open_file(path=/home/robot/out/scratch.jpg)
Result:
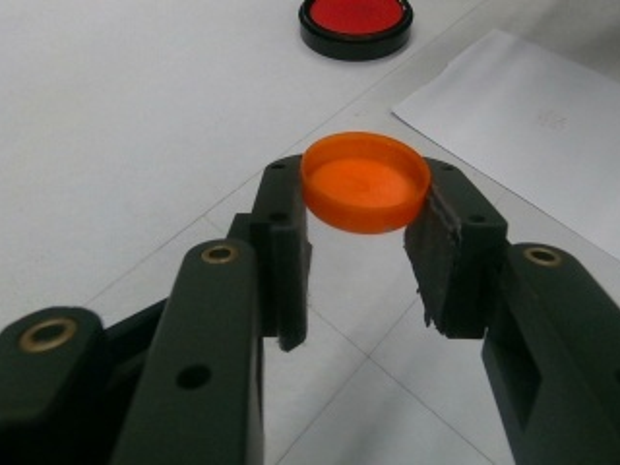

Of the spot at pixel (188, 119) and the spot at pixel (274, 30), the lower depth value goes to the spot at pixel (188, 119).
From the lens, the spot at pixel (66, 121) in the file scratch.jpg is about 22.3 cm away.
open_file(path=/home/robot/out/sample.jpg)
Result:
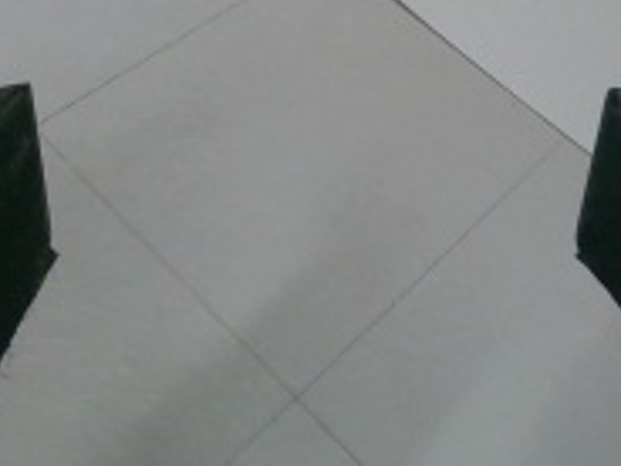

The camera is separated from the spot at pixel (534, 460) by 15.0 cm.
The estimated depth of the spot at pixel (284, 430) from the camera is 14.7 cm.
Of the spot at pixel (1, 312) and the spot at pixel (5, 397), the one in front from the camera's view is the spot at pixel (1, 312).
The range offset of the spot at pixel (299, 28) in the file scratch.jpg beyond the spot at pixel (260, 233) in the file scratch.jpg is 18.4 cm.
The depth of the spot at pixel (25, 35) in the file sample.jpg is 19.2 cm.
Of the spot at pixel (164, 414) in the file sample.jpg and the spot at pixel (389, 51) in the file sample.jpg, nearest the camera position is the spot at pixel (164, 414) in the file sample.jpg.
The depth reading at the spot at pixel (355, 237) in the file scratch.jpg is 17.5 cm.
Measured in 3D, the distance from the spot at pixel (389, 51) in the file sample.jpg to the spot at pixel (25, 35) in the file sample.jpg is 10.0 cm.
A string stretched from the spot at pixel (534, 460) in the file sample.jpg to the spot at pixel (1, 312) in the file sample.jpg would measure 10.9 cm.
